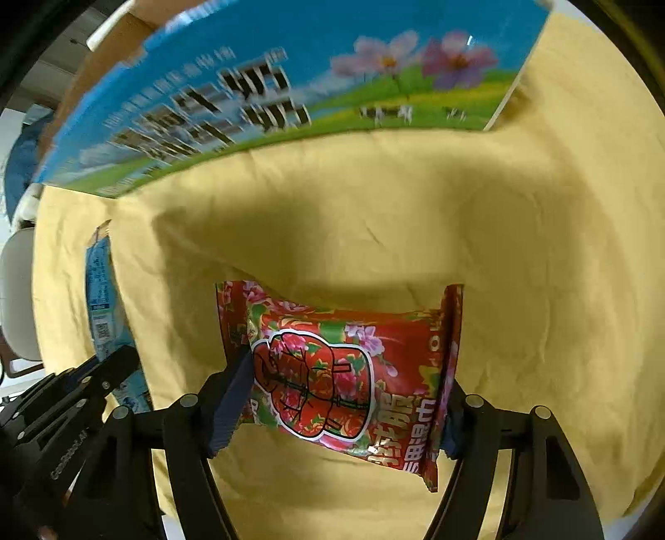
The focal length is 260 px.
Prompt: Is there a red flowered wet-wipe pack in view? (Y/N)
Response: Y

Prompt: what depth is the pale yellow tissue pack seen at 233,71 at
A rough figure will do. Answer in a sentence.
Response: I don't see any pale yellow tissue pack in this image.

